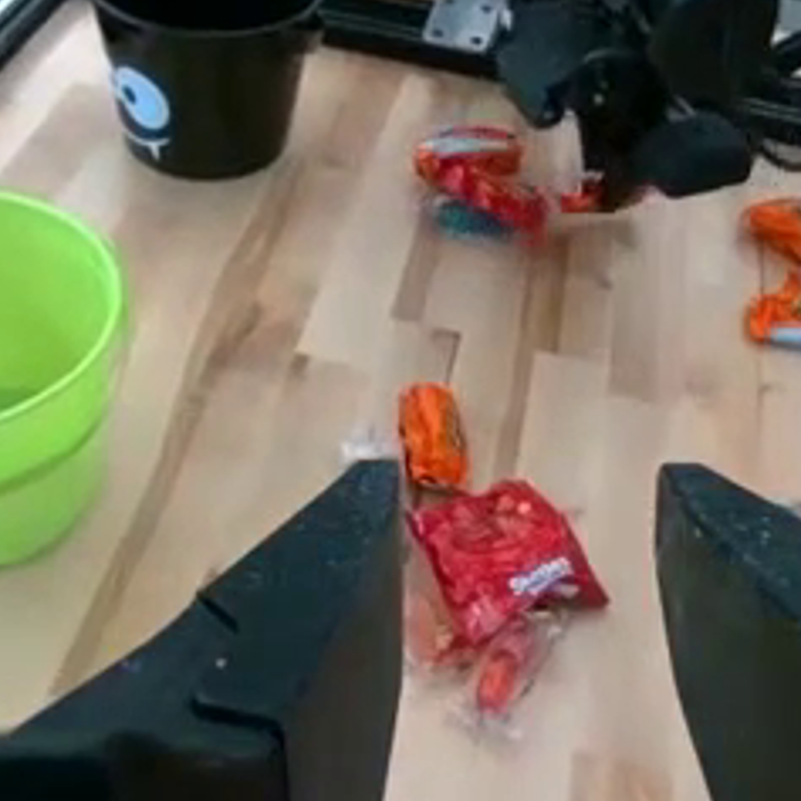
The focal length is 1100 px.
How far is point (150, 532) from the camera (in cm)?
51.6
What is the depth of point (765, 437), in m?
0.611
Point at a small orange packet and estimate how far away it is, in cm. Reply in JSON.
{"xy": [430, 427], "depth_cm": 56.3}
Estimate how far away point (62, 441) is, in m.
0.441
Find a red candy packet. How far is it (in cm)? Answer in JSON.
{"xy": [498, 539], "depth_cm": 51.5}
